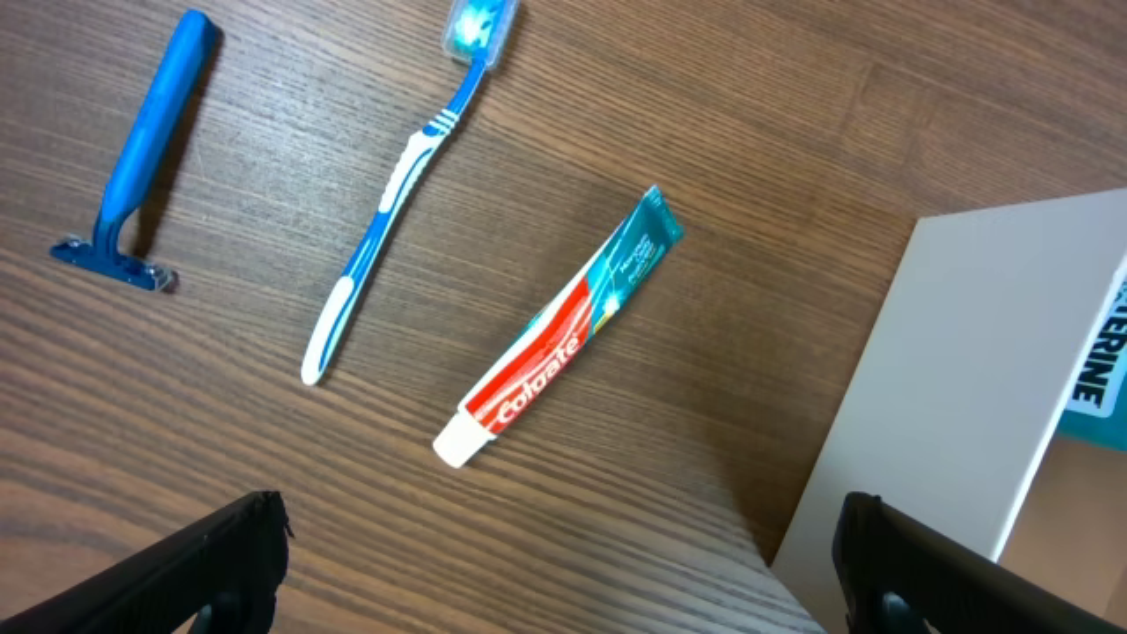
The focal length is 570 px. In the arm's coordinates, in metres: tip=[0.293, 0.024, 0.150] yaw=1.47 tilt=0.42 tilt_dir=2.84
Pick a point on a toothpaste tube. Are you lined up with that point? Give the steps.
Toothpaste tube: pixel (581, 309)
Spot straight below the gripper: (531, 386)
Error right in the picture ≈ 0.020 m
Error up in the picture ≈ 0.032 m
Picture right, in the arm's axes = (cos(yaw), sin(yaw)) = (cos(1.47), sin(1.47)) = (0.101, 0.995)
Picture up, in the arm's axes = (-sin(yaw), cos(yaw)) = (-0.995, 0.101)
Move = error right · picture right + error up · picture up = 0.020 · (0.101, 0.995) + 0.032 · (-0.995, 0.101) = (-0.030, 0.023) m
Goal = tip + move = (0.293, 0.024) + (-0.030, 0.023) = (0.263, 0.047) m
Distance to move = √((-0.030)² + 0.023²) = 0.038 m
Lined up (within 0.02 m)? 0.038 ≥ 0.02, so no
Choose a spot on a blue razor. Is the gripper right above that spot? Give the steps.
Blue razor: pixel (95, 256)
Spot straight below the gripper: (531, 386)
Error right in the picture ≈ -0.171 m
Error up in the picture ≈ 0.050 m
Picture right, in the arm's axes = (cos(yaw), sin(yaw)) = (cos(1.47), sin(1.47)) = (0.101, 0.995)
Picture up, in the arm's axes = (-sin(yaw), cos(yaw)) = (-0.995, 0.101)
Move = error right · picture right + error up · picture up = -0.171 · (0.101, 0.995) + 0.050 · (-0.995, 0.101) = (-0.067, -0.165) m
Goal = tip + move = (0.293, 0.024) + (-0.067, -0.165) = (0.226, -0.141) m
Distance to move = √((-0.067)² + (-0.165)²) = 0.178 m
Lined up (within 0.02 m)? 0.178 ≥ 0.02, so no
